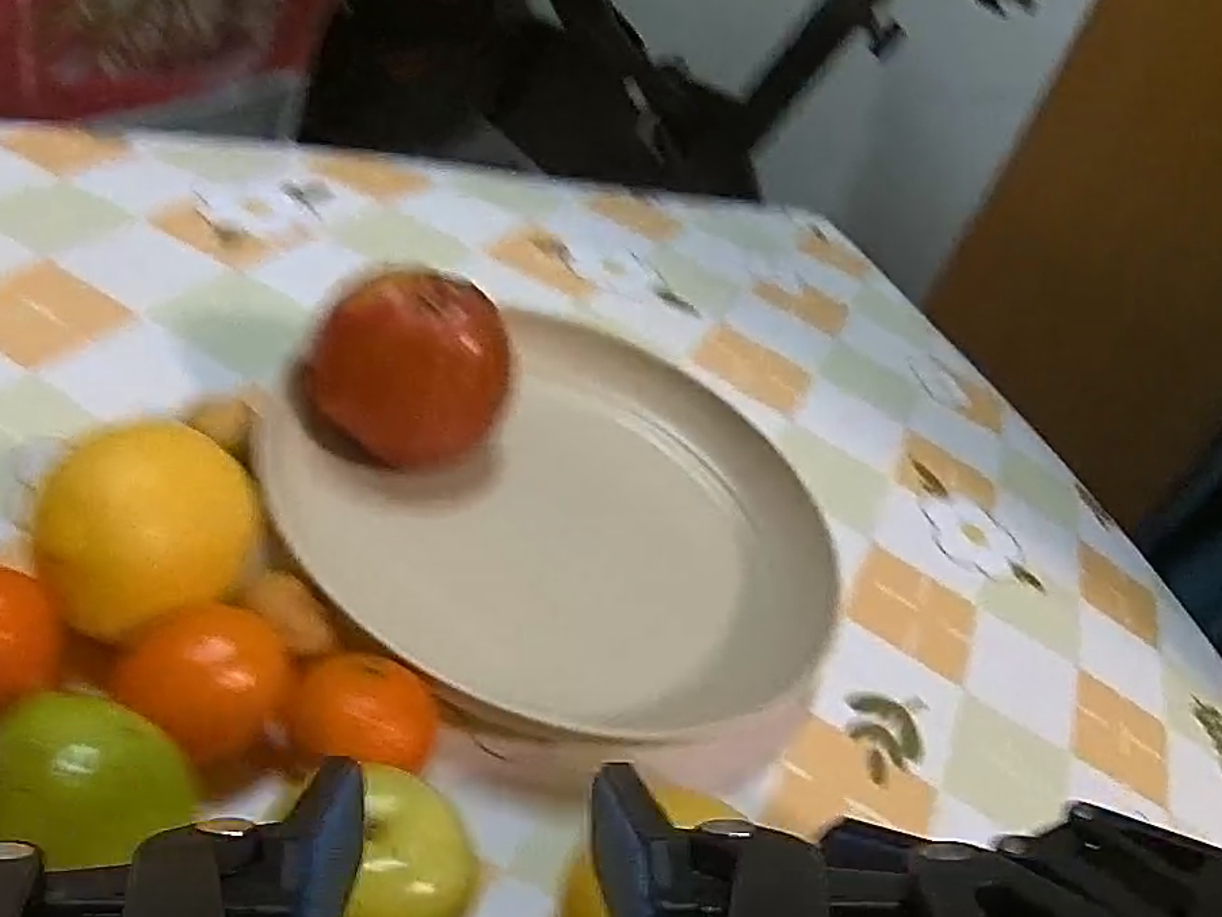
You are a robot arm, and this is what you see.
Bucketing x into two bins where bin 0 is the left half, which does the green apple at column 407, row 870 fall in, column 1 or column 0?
column 0
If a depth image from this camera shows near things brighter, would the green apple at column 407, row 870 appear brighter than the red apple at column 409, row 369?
yes
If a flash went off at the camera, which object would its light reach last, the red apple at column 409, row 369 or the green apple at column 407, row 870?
the red apple
